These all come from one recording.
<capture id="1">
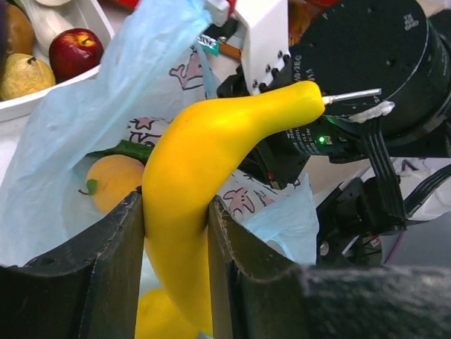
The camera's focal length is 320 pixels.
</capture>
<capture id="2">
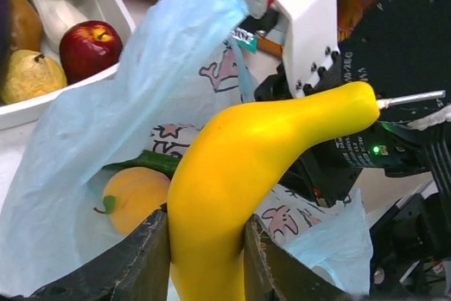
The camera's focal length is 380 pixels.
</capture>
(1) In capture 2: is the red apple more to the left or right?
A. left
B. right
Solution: A. left
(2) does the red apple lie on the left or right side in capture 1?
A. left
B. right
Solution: A. left
